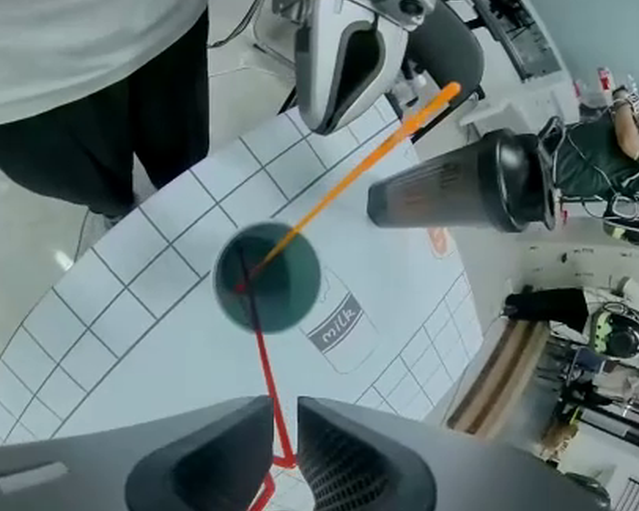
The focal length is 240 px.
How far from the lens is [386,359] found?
369 millimetres

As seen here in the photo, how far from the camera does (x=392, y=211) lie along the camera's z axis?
0.30 m

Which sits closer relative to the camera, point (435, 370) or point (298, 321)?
point (298, 321)

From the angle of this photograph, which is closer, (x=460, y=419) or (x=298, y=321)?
(x=298, y=321)

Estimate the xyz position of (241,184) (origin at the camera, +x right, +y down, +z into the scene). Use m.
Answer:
(-0.088, -0.083, 0.262)

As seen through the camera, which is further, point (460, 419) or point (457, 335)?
point (460, 419)

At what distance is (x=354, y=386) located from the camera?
34.5 cm

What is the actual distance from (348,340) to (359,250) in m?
0.13

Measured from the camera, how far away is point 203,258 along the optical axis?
0.25m

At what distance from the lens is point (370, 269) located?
0.34m

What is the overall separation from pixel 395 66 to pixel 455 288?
392 mm

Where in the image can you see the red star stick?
(268, 374)

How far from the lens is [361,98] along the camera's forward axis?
0.592 feet

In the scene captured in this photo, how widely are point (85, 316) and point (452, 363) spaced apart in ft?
2.06

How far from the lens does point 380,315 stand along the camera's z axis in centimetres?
35.7

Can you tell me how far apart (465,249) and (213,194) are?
6.319ft

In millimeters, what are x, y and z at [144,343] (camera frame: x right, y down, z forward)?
(-200, 100, 218)

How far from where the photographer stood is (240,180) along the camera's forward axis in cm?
26.1
